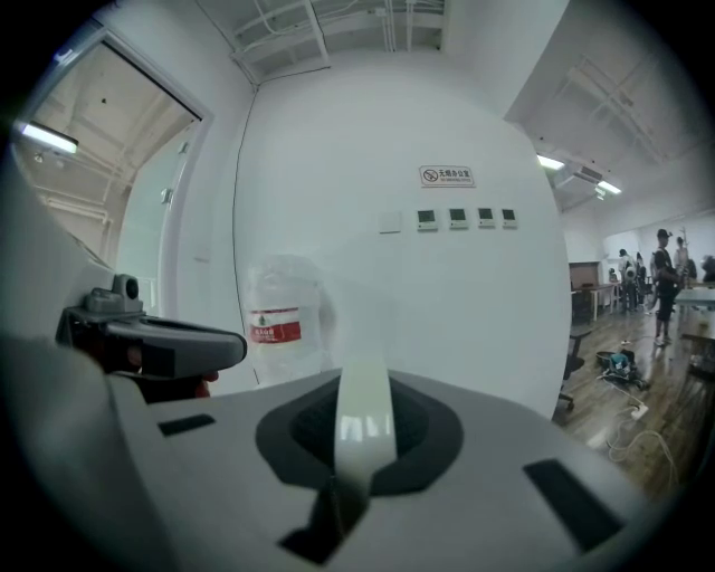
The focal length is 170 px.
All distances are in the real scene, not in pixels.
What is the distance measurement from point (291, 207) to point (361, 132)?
1.729 feet

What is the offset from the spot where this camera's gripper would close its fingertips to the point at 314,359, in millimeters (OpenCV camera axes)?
(-148, 196, 417)

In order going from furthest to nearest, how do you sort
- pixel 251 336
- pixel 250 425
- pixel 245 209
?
pixel 245 209
pixel 251 336
pixel 250 425

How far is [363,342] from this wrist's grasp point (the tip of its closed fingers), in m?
0.579

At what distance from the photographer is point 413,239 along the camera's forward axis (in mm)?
640

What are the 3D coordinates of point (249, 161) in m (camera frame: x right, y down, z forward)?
(-0.676, -0.749, 0.777)

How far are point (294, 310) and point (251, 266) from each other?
18.9 cm

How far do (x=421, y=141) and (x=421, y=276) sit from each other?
2.171ft

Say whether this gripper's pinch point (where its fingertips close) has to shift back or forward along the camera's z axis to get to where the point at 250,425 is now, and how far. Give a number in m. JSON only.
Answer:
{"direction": "back", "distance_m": 0.067}

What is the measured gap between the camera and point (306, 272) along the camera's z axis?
48.9 centimetres

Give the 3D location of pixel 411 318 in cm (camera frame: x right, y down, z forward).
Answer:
(19.7, 13.4, 63.3)

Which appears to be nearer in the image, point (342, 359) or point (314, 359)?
point (314, 359)

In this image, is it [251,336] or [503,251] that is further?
[503,251]

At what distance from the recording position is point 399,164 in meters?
0.654

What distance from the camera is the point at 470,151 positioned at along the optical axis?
60.5cm

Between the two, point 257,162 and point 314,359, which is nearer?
point 314,359

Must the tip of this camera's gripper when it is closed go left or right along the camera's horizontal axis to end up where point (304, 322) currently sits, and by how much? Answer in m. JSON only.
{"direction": "left", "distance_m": 0.169}

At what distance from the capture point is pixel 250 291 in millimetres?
451

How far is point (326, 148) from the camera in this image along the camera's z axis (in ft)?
2.316

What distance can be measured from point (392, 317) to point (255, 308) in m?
0.481

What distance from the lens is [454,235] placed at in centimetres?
61.7

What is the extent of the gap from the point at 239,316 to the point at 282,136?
41.35 inches

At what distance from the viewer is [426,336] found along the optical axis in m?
0.623

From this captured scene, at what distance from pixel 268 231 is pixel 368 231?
479 mm

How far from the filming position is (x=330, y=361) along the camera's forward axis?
26.54 inches

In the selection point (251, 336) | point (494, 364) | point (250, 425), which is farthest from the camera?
point (494, 364)

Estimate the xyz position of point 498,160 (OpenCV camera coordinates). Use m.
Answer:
(0.687, -0.621, 0.583)
